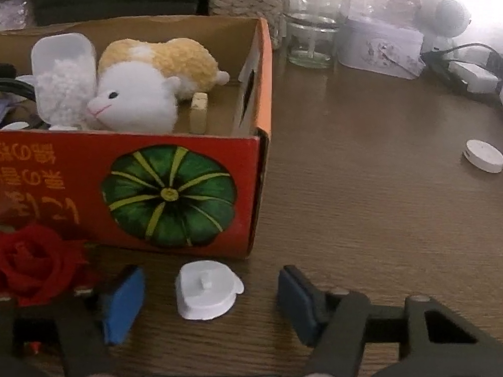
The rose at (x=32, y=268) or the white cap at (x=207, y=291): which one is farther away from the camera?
The white cap.
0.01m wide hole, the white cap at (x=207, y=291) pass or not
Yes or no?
No.
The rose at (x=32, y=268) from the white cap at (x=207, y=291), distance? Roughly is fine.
0.07m.
